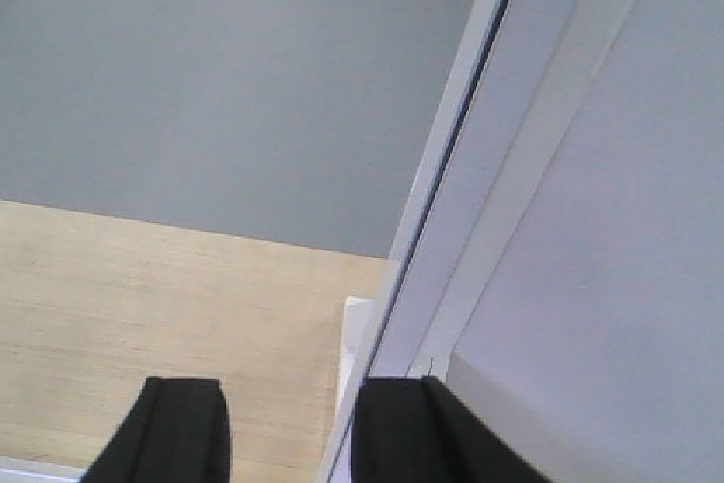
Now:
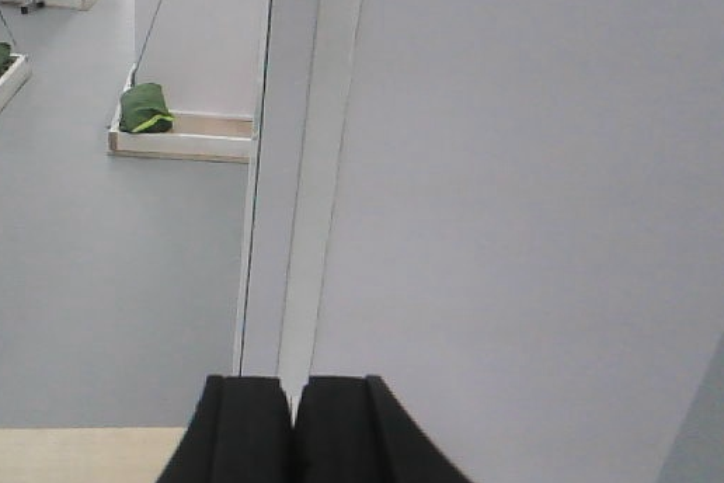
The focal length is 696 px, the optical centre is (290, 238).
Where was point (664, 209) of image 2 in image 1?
out of view
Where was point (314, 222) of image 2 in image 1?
[497, 232]
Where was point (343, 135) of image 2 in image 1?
[556, 156]
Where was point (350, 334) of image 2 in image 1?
[506, 326]
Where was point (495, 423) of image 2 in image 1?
[640, 416]
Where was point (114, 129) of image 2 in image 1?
out of view
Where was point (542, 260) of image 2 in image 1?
out of view
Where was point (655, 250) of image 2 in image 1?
out of view
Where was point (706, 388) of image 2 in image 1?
out of view
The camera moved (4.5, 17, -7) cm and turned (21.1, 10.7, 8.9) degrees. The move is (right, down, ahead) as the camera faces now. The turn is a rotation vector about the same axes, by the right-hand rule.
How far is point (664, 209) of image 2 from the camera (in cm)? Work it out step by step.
Match in image 1: out of view, so can't triangulate
Estimated depth ~ 57.6 cm
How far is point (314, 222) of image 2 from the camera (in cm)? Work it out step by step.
Match in image 1: (497, 232)
Lens distortion: small
Corrected for the turn = (497, 232) rotated by (-21.1, -10.7, -8.9) degrees = (385, 471)
Shift in y = 471 - 222 = 249 px
Pixels from centre = 471 - 238 = 233 px
Depth = (focal length * move down - pixels from centre * move ahead) / shift = (696 * 17 - 233 * (-7)) / 249 = (11832 - (-1631)) / 249 = 13463 / 249 = 54.1 cm
